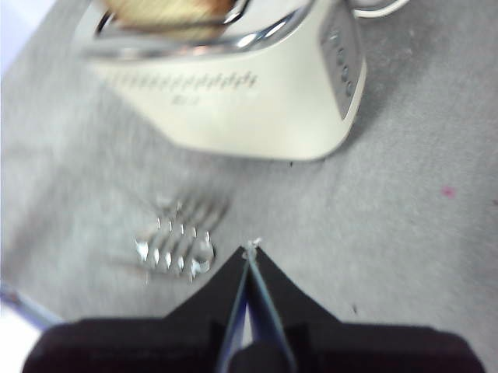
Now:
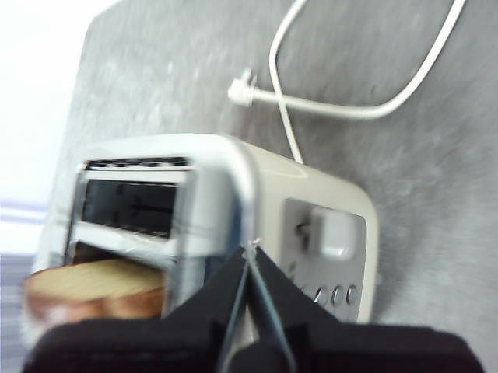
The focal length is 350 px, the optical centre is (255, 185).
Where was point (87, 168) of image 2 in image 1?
out of view
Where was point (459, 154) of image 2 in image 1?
[426, 41]
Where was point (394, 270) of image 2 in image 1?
[368, 112]
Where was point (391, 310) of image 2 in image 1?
[361, 138]
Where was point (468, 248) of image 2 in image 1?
[426, 93]
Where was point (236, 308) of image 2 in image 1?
on the gripper
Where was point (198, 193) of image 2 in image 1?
out of view
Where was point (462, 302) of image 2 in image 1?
[417, 127]
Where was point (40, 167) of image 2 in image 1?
out of view
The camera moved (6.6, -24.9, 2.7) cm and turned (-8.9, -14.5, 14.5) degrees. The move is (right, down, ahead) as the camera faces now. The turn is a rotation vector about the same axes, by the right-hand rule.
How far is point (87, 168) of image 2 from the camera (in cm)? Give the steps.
Same point in image 1: out of view, so can't triangulate
Estimated depth ~ 32.0 cm
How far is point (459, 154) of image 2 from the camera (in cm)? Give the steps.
Same point in image 1: (426, 41)
Lens distortion: small
Corrected for the turn = (426, 41) rotated by (8.9, 14.5, -14.5) degrees = (514, -125)
Disparity in y = -125 - 154 = -279 px
Pixels from centre = -125 - 185 = -310 px
Depth = (focal length * move down - pixels from centre * move ahead) / disparity = (350 * (-24.9) - (-310) * 2.7) / (-279) = (-8715 - (-837)) / (-279) = -7878 / (-279) = 28.2 cm
